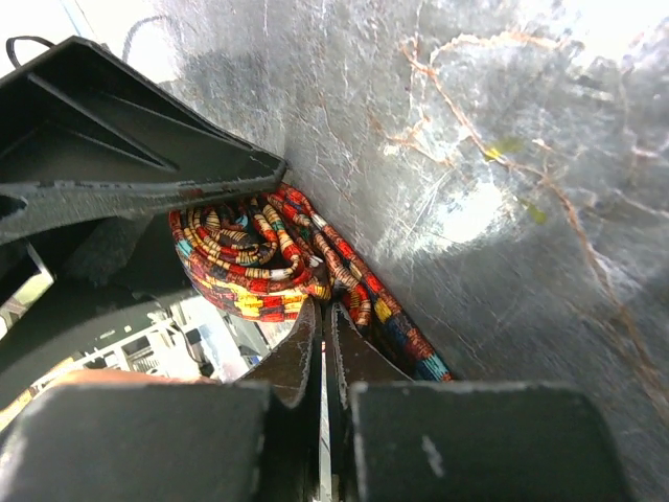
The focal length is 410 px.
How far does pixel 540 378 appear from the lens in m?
0.083

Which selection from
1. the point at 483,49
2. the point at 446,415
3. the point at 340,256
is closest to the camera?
the point at 446,415

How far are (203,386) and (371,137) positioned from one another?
0.078 metres

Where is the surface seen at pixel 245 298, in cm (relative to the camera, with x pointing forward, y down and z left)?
(12.8, 1.5, 2.7)

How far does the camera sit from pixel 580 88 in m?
0.055

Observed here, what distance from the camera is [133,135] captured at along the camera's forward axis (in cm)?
13.3

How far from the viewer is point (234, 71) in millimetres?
154

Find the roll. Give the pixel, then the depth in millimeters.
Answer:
(246, 261), 134 millimeters

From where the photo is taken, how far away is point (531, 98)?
0.061 m

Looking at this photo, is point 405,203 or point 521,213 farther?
point 405,203

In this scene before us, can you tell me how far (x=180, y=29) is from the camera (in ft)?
0.617

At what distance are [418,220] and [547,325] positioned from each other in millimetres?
35

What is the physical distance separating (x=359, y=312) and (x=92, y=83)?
4.70 inches

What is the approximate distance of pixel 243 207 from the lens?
148mm

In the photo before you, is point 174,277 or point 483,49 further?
point 174,277

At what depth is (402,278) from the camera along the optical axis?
0.369ft

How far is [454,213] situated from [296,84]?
2.51 inches

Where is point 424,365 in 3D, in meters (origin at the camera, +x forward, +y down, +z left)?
(0.111, 0.031, -0.025)
